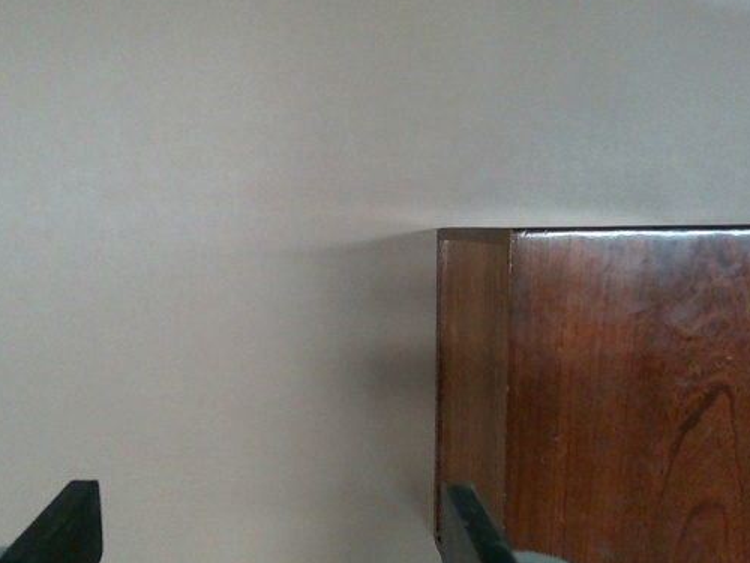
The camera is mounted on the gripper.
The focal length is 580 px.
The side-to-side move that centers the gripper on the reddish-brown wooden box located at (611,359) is 0.227 metres to the right.
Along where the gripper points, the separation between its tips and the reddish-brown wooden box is 0.251 metres.
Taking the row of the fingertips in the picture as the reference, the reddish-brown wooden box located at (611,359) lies above it.
